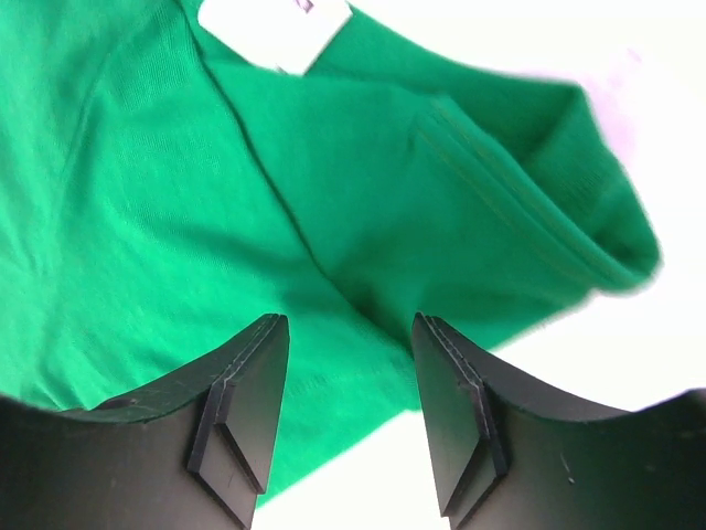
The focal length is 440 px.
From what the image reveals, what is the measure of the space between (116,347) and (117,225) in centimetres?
6.0

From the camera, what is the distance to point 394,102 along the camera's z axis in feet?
0.417

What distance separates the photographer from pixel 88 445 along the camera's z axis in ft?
0.147

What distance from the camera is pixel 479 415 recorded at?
77 mm

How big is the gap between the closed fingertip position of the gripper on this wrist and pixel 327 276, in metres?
0.016

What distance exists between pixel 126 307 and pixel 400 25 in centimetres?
14.6

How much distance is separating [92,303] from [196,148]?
0.086 metres

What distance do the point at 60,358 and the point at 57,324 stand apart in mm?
21

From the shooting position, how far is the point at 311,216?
0.483ft

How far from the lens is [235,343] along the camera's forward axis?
0.359 ft

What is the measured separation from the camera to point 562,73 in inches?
4.73

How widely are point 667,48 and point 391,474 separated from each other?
0.205 meters

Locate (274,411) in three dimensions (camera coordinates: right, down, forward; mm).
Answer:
(-23, 43, 128)

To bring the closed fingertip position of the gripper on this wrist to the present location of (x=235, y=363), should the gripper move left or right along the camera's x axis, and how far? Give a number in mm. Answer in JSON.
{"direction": "left", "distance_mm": 22}

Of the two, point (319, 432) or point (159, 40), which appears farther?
point (319, 432)

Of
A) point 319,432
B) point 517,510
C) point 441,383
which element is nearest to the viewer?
point 517,510

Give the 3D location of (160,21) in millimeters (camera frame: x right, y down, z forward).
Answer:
(-59, -74, 132)

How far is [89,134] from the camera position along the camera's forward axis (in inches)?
5.81

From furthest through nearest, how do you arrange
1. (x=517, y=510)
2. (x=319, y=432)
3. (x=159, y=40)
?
(x=319, y=432) → (x=159, y=40) → (x=517, y=510)

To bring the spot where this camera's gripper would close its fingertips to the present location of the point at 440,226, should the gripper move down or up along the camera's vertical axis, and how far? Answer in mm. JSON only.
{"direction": "up", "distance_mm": 30}

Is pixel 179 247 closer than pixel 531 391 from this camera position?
No

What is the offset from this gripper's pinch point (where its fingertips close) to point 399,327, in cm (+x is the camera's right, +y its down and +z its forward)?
(2.0, 0.4, 0.3)

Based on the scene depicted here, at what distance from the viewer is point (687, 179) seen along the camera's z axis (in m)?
0.128

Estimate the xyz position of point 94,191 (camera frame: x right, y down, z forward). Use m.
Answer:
(-0.092, -0.026, 0.155)

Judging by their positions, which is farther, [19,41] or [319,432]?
[319,432]

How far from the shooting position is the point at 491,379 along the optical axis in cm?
8.5

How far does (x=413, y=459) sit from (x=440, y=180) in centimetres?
14.5
